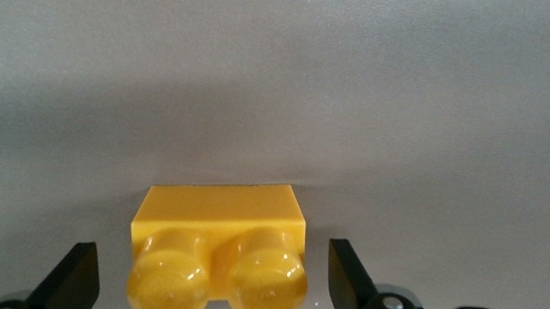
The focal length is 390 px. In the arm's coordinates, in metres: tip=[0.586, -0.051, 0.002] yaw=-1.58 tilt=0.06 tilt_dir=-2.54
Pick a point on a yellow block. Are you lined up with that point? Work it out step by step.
Yellow block: pixel (216, 253)
Going straight down, the gripper lands at: (215, 248)
Error right in the image: about 0.002 m
Error up in the image: about 0.012 m
Image right, in the arm's axes = (cos(yaw), sin(yaw)) = (cos(-1.58), sin(-1.58)) = (-0.009, -1.000)
Image up, in the arm's axes = (-sin(yaw), cos(yaw)) = (1.000, -0.009)
Move = error right * image right + error up * image up = 0.002 * (-0.009, -1.000) + 0.012 * (1.000, -0.009) = (0.012, -0.002) m
Goal = tip + move = (0.586, -0.051) + (0.012, -0.002) = (0.598, -0.053) m
Length of the move = sqrt(0.012^2 + (-0.002)^2) = 0.012 m
Lined up (within 0.02 m)? 0.012 < 0.02, so yes
